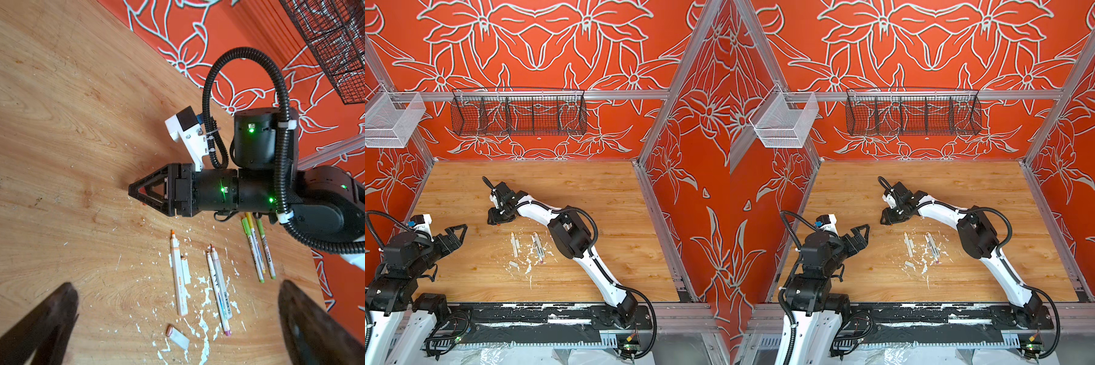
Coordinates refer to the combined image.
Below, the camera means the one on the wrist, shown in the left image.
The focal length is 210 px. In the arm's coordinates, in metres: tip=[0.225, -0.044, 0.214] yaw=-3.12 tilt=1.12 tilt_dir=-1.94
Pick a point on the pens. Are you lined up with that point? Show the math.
Pens: at (180, 284)
Where the gripper would land if lowered straight down: (60, 298)
Gap right in the picture ≈ 0.171 m
Gap up in the picture ≈ 0.018 m
Picture right, in the arm's axes = (cos(yaw), sin(yaw)) = (cos(-3.12), sin(-3.12)) = (-1.000, -0.022)
Picture up, in the arm's axes = (-sin(yaw), cos(yaw)) = (0.022, -1.000)
Move = gap right × picture right + gap up × picture up = 0.171 × (-1.000, -0.022) + 0.018 × (0.022, -1.000) = (-0.171, -0.022) m
New position = tip + move = (0.225, -0.044) + (-0.171, -0.022) = (0.054, -0.066) m
Length of the move = √((-0.171)² + (-0.022)²) = 0.172 m
Lined up (within 0.02 m)? 0.172 ≥ 0.02, so no
